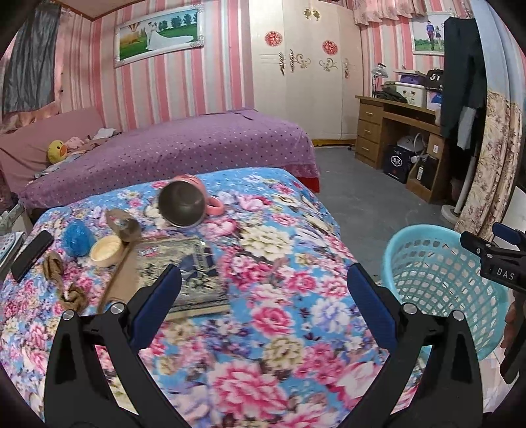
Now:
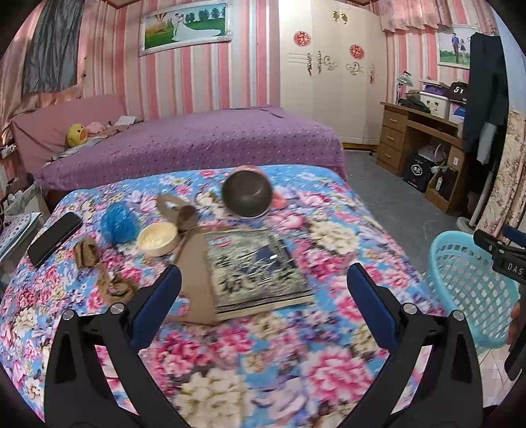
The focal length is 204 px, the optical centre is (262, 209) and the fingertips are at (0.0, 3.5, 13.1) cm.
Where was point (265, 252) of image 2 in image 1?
[188, 261]
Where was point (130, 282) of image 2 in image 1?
[80, 291]
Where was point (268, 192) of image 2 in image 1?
[200, 200]
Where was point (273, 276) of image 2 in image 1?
[189, 284]
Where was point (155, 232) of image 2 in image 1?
[107, 245]
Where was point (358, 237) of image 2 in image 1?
[292, 241]
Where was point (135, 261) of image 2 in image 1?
[89, 272]
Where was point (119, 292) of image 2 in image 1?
[70, 299]
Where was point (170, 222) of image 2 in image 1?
[117, 235]
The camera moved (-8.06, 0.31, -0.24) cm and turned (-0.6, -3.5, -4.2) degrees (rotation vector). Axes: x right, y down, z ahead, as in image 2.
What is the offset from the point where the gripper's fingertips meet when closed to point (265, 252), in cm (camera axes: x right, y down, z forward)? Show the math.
Match in image 1: (188, 261)
Lens distortion: too large to triangulate
Estimated depth ≈ 22.9 cm
Right of the camera = (x − centre x) × depth / focal length = (265 − 262) × 22.9 / 204 = 0.3 cm
Down from the camera = (y − centre y) × depth / focal length = (252 − 209) × 22.9 / 204 = 4.8 cm
Offset = (right, down, depth) − fingertips = (0.3, 4.8, 22.9) − (0.0, 3.5, 13.1) = (0.3, 1.3, 9.8) cm
Between the fingers? no
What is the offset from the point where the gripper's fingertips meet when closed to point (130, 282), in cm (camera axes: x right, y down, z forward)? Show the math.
Match in image 1: (80, 291)
Lens distortion: too large to triangulate
Estimated depth ≈ 17.9 cm
Right of the camera ≈ -14.6 cm
Down from the camera ≈ 8.1 cm
Offset = (right, down, depth) − fingertips = (-14.6, 8.1, 17.9) − (0.0, 3.5, 13.1) = (-14.6, 4.6, 4.8) cm
Between the fingers? no
